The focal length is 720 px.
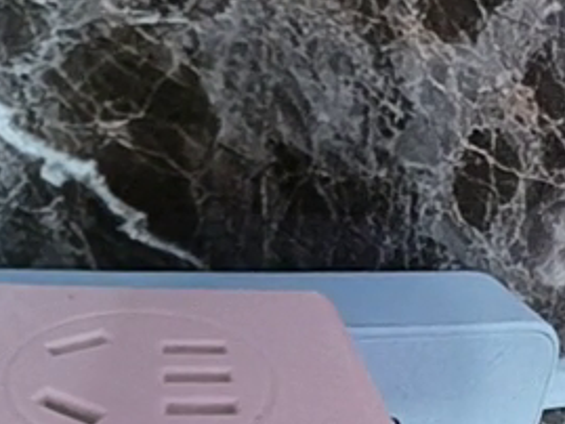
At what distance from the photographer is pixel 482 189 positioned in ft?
0.455

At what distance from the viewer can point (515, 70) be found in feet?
0.432

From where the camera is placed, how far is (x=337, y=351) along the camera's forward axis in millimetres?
93

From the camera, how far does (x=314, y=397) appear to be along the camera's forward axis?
0.082m

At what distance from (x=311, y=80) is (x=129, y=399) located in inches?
2.72

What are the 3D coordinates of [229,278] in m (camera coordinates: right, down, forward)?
(-0.009, 0.012, 0.131)

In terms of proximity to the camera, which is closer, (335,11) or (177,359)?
(177,359)

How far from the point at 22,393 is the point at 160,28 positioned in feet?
0.221

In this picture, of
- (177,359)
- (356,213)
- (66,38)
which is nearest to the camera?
(177,359)

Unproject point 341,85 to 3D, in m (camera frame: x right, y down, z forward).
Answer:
(0.011, -0.022, 0.126)

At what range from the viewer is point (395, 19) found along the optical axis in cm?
12.4

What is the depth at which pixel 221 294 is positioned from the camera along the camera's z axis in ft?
0.340

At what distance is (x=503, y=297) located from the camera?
130 mm

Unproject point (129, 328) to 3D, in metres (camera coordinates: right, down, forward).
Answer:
(-0.020, 0.015, 0.091)

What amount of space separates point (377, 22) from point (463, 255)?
0.049 metres

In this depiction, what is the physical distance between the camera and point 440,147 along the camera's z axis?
13.4 cm

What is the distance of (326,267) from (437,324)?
0.094 feet

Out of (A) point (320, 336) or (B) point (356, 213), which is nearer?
(A) point (320, 336)

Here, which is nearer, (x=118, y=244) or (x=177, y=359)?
(x=177, y=359)

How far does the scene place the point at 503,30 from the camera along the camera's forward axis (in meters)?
0.129

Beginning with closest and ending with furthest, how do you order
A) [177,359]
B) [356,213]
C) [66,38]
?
[177,359] → [66,38] → [356,213]

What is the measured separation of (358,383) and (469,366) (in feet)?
0.130
